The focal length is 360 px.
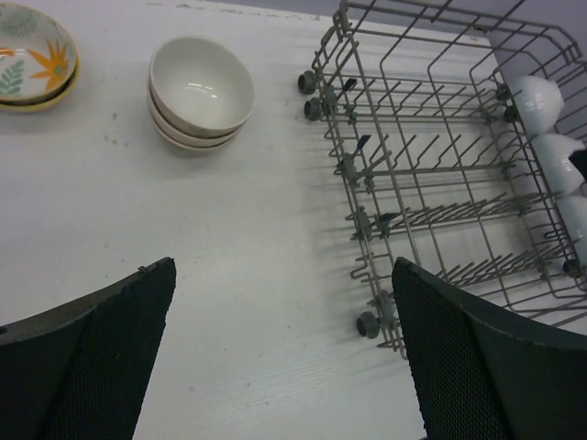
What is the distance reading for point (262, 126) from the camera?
0.52 metres

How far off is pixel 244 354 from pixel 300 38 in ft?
1.65

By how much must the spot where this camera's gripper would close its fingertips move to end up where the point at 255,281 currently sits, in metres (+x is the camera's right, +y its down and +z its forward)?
(-0.048, 0.051, 0.307)

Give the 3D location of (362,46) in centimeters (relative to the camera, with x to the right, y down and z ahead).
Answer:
(11.4, -31.8, 64.0)

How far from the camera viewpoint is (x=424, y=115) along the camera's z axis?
0.65m

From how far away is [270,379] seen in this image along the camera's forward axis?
427mm

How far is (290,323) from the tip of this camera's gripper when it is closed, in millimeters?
325

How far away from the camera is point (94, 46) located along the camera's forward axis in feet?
1.53

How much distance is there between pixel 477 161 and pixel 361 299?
13.25 inches

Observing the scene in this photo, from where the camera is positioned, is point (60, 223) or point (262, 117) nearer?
point (60, 223)

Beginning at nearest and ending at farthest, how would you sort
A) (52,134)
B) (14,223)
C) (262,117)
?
(14,223) → (52,134) → (262,117)

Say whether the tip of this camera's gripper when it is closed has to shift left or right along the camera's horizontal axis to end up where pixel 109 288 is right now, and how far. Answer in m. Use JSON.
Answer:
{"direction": "left", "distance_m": 0.051}

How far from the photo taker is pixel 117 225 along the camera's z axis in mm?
416

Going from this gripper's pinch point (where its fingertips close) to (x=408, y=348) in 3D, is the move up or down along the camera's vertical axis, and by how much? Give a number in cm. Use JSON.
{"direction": "down", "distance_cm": 2.1}

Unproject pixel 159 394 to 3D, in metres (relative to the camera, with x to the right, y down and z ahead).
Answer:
(-0.152, 0.186, 0.383)

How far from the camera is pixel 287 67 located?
573mm

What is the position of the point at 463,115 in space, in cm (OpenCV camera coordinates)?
(30.9, -20.1, 66.8)

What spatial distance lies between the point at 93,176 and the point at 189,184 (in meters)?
0.11

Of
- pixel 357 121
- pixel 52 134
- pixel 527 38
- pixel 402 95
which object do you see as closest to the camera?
pixel 52 134

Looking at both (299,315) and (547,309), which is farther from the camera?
(547,309)

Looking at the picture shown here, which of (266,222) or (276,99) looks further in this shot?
(276,99)

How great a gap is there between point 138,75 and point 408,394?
0.57 m

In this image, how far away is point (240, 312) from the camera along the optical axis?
1.437ft

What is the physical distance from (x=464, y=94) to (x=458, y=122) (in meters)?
0.07

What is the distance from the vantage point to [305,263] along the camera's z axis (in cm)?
48.7

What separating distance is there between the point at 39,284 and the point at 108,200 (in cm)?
11.4

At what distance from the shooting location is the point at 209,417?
1.291ft
